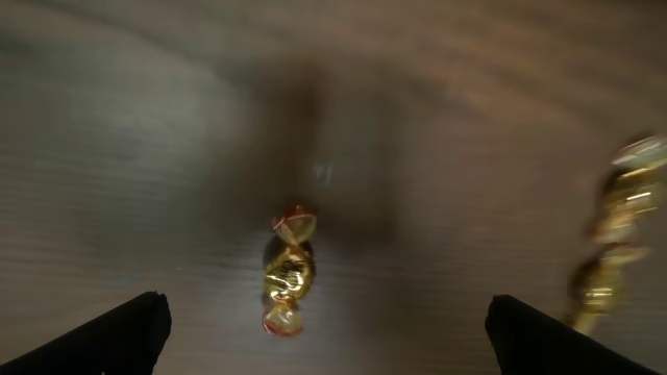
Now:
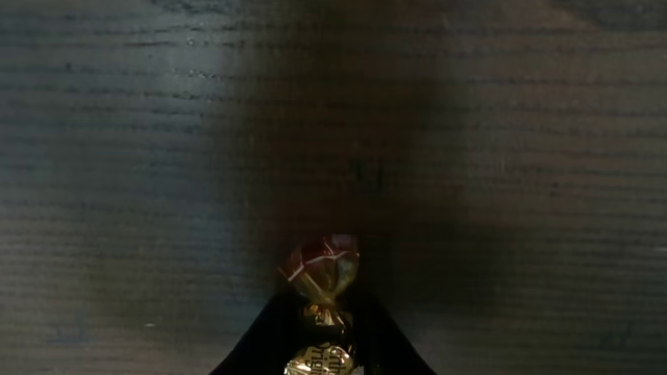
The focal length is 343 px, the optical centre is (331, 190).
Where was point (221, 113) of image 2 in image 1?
[244, 134]
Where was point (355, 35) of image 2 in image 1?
[319, 101]
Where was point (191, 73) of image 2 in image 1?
[231, 112]
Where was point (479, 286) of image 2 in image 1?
[385, 247]
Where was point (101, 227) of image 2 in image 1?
[159, 198]
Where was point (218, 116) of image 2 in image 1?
[243, 136]
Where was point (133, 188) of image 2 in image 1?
[185, 174]
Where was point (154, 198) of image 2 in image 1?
[197, 181]
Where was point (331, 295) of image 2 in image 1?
[300, 240]
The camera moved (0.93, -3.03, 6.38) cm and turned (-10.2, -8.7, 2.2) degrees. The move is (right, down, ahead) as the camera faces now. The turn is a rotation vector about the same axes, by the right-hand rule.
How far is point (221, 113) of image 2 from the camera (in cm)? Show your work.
Match in image 1: (244, 134)
Lens distortion: small
Without the rotation = (244, 134) rotated by (10.2, 8.7, -2.2) degrees = (292, 74)
Shift in x = 292 - 221 = 71 px
Pixels from centre = 292 - 331 = -39 px
Depth = (focal length × move right - pixels from centre × move ahead) / shift = (343 × 0.93 - (-39) × 6.38) / 71 = (318.99 - (-248.82)) / 71 = 567.81 / 71 = 8.0 cm
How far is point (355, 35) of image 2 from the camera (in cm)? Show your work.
Match in image 1: (319, 101)
Lens distortion: small
Without the rotation = (319, 101) rotated by (10.2, 8.7, -2.2) degrees = (367, 31)
Shift in x = 367 - 355 = 12 px
Pixels from centre = 367 - 331 = 36 px
Depth = (focal length × move right - pixels from centre × move ahead) / shift = (343 × 0.93 - 36 × 6.38) / 12 = (318.99 - 229.68) / 12 = 89.31 / 12 = 7.4 cm
